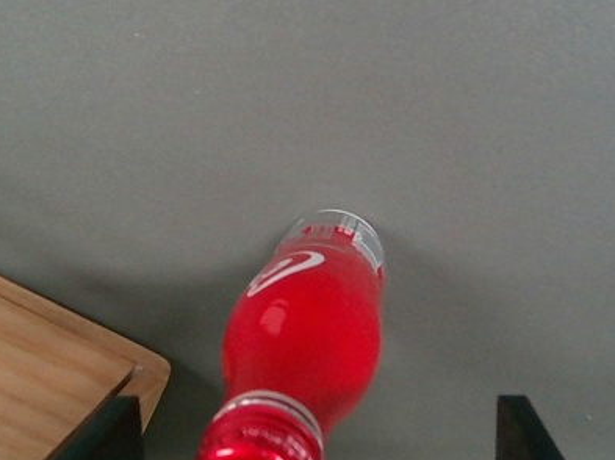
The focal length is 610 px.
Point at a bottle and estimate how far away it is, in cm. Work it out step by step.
Pixel: (302, 337)
Endpoints: (223, 358), (357, 402)
Span in pixels = √((357 − 223)² + (402 − 358)²) = 141 px
Real span ≈ 4.0 cm
Distance = focal length × real span ÷ span in pixels = 610 × 4.0 ÷ 141 = 17.3 cm
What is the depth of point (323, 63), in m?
0.30
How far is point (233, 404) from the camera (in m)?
0.14
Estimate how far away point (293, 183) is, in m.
0.31
